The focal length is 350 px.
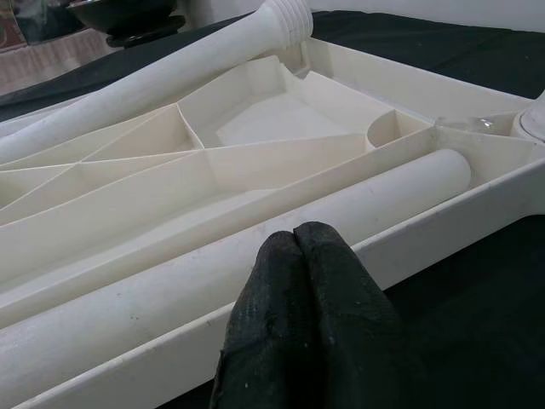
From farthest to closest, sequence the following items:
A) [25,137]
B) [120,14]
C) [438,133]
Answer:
[120,14] → [25,137] → [438,133]

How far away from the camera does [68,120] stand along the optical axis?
27.6 cm

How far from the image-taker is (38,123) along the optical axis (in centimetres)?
27.6

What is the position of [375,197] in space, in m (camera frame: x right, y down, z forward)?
(0.045, -0.003, 0.155)

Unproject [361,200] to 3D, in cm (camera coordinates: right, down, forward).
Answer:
(3.9, -0.2, 15.3)

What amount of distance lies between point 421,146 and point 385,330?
0.150 metres

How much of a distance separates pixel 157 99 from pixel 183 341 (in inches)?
9.07

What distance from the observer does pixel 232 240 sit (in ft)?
0.485

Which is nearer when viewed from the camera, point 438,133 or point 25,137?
point 438,133

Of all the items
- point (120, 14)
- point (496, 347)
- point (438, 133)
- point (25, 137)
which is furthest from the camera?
point (120, 14)

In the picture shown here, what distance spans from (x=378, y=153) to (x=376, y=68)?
0.132 m

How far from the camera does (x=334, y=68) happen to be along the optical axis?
33.1cm

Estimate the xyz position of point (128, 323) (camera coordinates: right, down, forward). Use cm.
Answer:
(-5.5, 4.5, 13.0)

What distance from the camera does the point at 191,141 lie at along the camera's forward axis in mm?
280

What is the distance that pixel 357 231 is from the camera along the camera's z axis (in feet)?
0.480

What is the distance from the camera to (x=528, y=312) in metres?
0.132

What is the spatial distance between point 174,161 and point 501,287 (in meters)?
0.172

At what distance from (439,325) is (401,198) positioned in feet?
0.178

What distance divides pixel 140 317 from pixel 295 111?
219mm

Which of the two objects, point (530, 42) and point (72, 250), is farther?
point (530, 42)

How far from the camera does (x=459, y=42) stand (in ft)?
1.230

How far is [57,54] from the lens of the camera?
992 mm

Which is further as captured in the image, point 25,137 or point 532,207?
point 25,137
